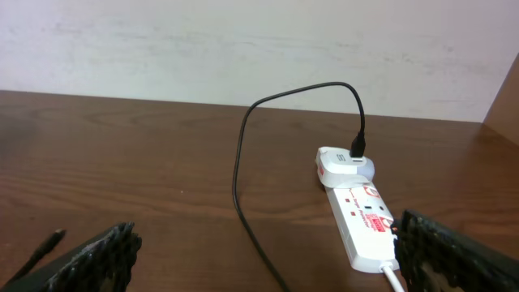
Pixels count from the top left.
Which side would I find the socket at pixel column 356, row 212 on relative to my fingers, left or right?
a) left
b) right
b
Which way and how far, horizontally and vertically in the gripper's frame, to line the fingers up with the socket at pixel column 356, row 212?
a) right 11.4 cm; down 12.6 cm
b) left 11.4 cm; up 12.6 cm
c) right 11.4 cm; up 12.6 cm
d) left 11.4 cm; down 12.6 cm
a
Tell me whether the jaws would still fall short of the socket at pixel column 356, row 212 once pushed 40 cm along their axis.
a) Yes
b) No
b
